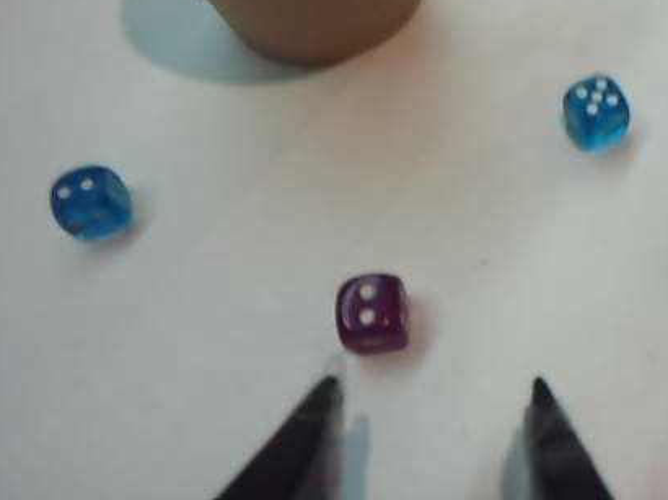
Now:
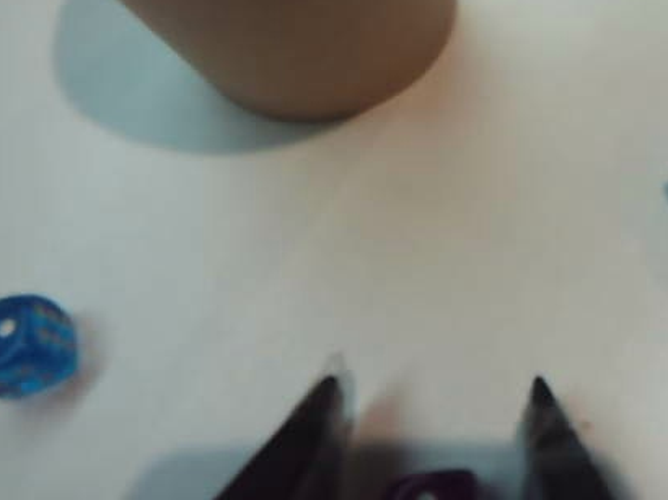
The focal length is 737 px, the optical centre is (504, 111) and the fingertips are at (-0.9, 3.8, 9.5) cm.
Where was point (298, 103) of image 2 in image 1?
[297, 48]
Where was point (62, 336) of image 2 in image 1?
[124, 196]
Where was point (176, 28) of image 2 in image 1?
out of view
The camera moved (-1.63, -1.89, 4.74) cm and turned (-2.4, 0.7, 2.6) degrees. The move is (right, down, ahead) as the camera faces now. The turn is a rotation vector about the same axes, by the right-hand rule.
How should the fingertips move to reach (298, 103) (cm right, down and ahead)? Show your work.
In image 1: (297, 48)
Lens distortion: small
With the camera's turn undone = (297, 48) rotated by (2.4, -0.7, -2.6) degrees = (283, 26)
Shift in y = 26 - 103 = -77 px
Pixels from centre = 26 - 111 = -85 px
Depth = (focal length · move down - pixels from centre · move ahead) / shift = (737 · (-1.89) - (-85) · 4.74) / (-77) = (-1392.93 - (-402.9)) / (-77) = -990.03 / (-77) = 12.9 cm
Right of the camera = (x - centre x) · depth / focal length = (298 - 504) · 12.9 / 737 = -3.6 cm
Down from the camera = (y - centre y) · depth / focal length = (103 - 111) · 12.9 / 737 = -0.1 cm
Offset = (right, down, depth) - fingertips = (-3.6, -0.1, 12.9) - (-0.9, 3.8, 9.5) = (-2.7, -3.9, 3.4) cm
Between the fingers? no
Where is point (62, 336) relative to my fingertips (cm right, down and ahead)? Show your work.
In image 1: (124, 196)
Lens distortion: small
With the camera's turn undone = (124, 196) rotated by (2.4, -0.7, -2.6) degrees = (118, 183)
Shift in y = 183 - 336 = -153 px
Pixels from centre = 183 - 111 = 72 px
Depth = (focal length · move down - pixels from centre · move ahead) / shift = (737 · (-1.89) - 72 · 4.74) / (-153) = (-1392.93 - 341.28) / (-153) = -1734.21 / (-153) = 11.3 cm
Right of the camera = (x - centre x) · depth / focal length = (62 - 504) · 11.3 / 737 = -6.8 cm
Down from the camera = (y - centre y) · depth / focal length = (336 - 111) · 11.3 / 737 = 3.4 cm
Offset = (right, down, depth) - fingertips = (-6.8, 3.4, 11.3) - (-0.9, 3.8, 9.5) = (-5.9, -0.4, 1.8) cm
Between the fingers? no
